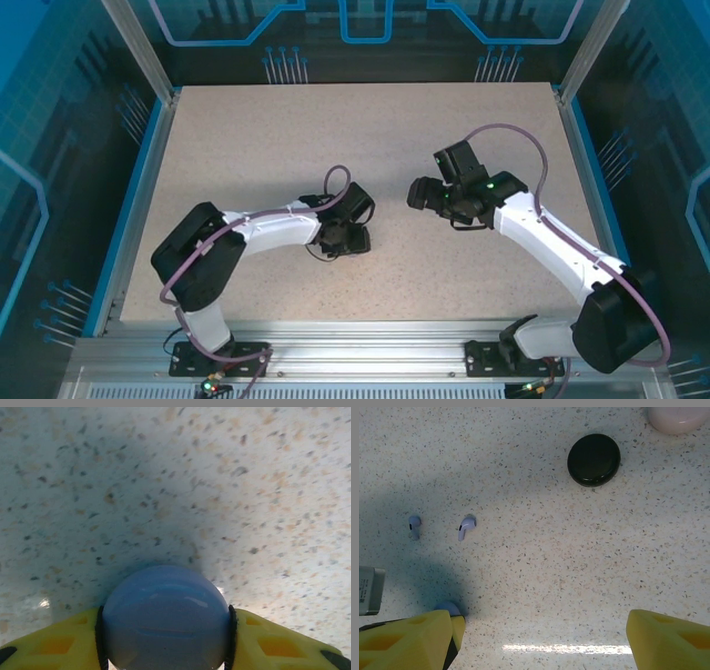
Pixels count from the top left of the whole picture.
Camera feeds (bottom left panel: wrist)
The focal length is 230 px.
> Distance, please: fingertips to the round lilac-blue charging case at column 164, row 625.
1.6 cm
